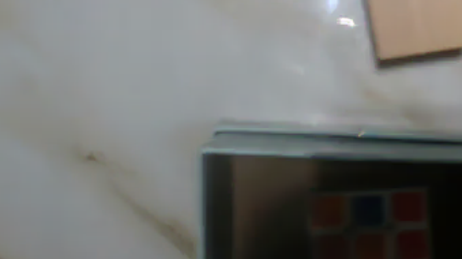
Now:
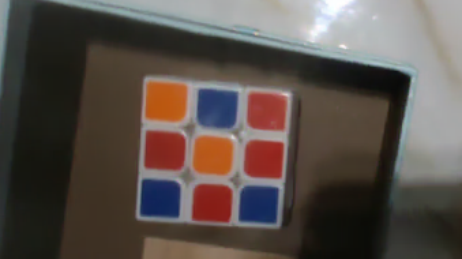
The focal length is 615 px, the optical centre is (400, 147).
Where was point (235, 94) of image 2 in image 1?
[380, 197]
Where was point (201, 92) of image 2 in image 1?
[353, 199]
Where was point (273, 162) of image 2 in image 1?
[418, 246]
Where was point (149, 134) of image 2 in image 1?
[317, 239]
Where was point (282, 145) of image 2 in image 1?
[424, 231]
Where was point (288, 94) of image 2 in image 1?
[423, 190]
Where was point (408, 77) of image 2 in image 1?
out of view
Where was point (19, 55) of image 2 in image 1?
[212, 194]
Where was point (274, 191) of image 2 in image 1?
out of view
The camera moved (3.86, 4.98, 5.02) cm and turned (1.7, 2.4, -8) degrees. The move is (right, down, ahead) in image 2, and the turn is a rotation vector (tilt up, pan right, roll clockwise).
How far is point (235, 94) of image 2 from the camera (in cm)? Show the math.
In image 1: (380, 197)
Lens distortion: small
Without the rotation = (380, 197) rotated by (-1.7, -2.4, 8) degrees = (346, 210)
Shift in y = 210 - 94 = 116 px
Pixels from centre = 210 - 147 = 63 px
Depth = (focal length × move down - pixels from centre × move ahead) / shift = (615 × 4.98 - 63 × 5.02) / 116 = (3062.7 - 316.26) / 116 = 2746.44 / 116 = 23.7 cm
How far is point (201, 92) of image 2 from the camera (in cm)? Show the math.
In image 1: (353, 199)
Lens distortion: small
Without the rotation = (353, 199) rotated by (-1.7, -2.4, 8) degrees = (319, 209)
Shift in x = 319 - 201 = 118 px
Pixels from centre = 319 - 400 = -81 px
Depth = (focal length × move right - pixels from centre × move ahead) / shift = (615 × 3.86 - (-81) × 5.02) / 118 = (2373.9 - (-406.62)) / 118 = 2780.52 / 118 = 23.6 cm
